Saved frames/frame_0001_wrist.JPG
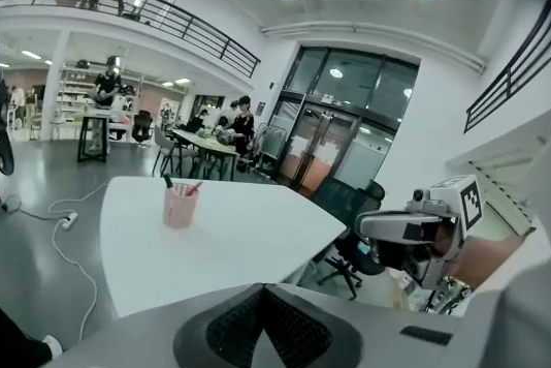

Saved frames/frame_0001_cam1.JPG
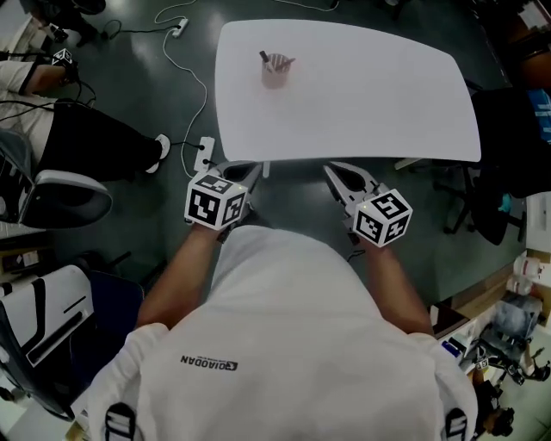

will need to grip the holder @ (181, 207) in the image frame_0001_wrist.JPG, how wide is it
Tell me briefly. About 8.0 cm across.
